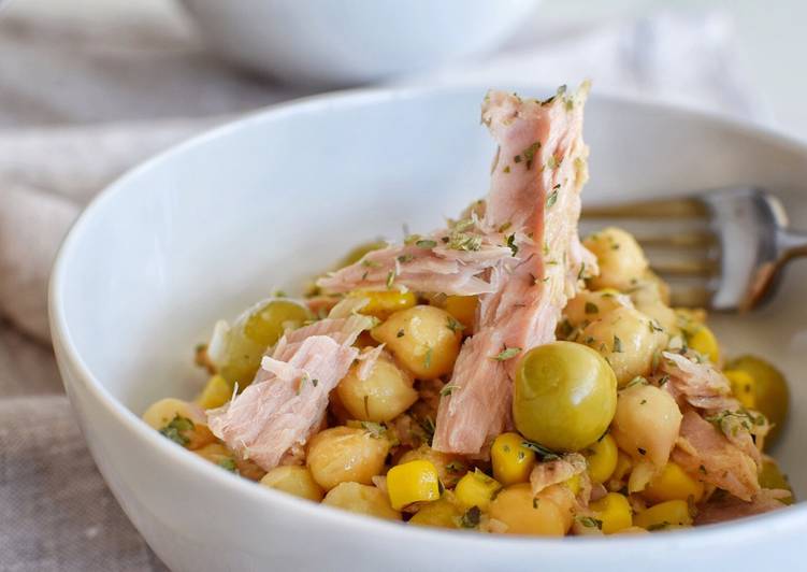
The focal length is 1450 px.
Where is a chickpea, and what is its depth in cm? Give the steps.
Pixel: (625, 342)
Opposite edges: (589, 324), (652, 356)
Size in the image = sqrt((652 - 589)^2 + (356 - 324)^2) = 71 px
True size: about 1.2 cm
Distance from the camera = focal length * true size / size in the image = 1450 * 1.2 / 71 = 24.5 cm
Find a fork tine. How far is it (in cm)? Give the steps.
Pixel: (649, 210)
Opposite edges: (580, 214), (707, 208)
Size in the image = sqrt((707 - 580)^2 + (214 - 208)^2) = 127 px
True size: about 2.8 cm
Distance from the camera = focal length * true size / size in the image = 1450 * 2.8 / 127 = 32.0 cm
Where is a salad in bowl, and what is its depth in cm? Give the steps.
Pixel: (492, 369)
Opposite edges: (159, 401), (782, 380)
Size in the image = sqrt((782 - 159)^2 + (401 - 380)^2) = 623 px
True size: about 10.6 cm
Distance from the camera = focal length * true size / size in the image = 1450 * 10.6 / 623 = 24.7 cm
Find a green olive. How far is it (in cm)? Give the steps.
Pixel: (564, 396)
Opposite edges: (560, 449), (567, 342)
Size in the image = sqrt((567 - 560)^2 + (449 - 342)^2) = 107 px
True size: about 1.7 cm
Distance from the camera = focal length * true size / size in the image = 1450 * 1.7 / 107 = 23.0 cm
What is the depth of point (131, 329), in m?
0.285
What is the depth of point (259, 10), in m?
0.386
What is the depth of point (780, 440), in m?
0.282
